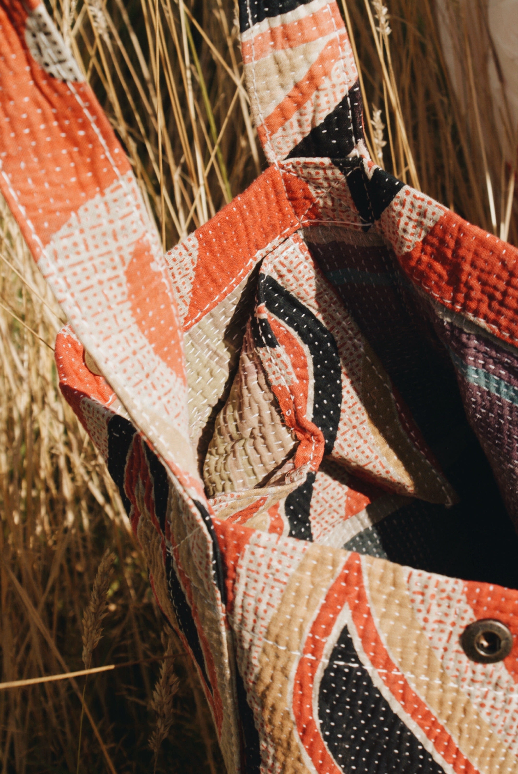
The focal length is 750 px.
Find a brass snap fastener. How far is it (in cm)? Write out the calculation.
Position in the image: (486, 641)
Endpoints: (461, 640), (512, 642)
Span in pixels = √((512 − 461)² + (642 − 640)²) = 51 px
Physical span ≈ 1.8 cm
Depth = focal length × physical span / span in pixels = 750 × 1.8 / 51 = 26.5 cm
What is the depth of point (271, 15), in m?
0.336
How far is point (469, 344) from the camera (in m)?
0.322
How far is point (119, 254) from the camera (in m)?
0.262
